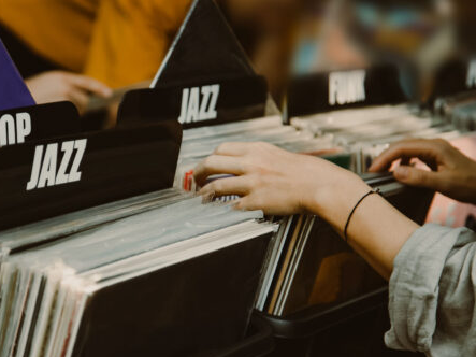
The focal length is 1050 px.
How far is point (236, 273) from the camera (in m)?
1.055
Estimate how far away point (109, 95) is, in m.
1.392
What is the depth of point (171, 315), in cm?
101.3
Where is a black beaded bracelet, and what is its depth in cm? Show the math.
Position in the image: (355, 208)
Opposite edges: (344, 240), (373, 188)
Size in the image = sqrt((373 - 344)^2 + (240 - 188)^2) = 60 px
Physical size ≈ 6.7 cm
Distance from the camera = focal length * physical size / size in the image = 1050 * 6.7 / 60 = 117.2 cm
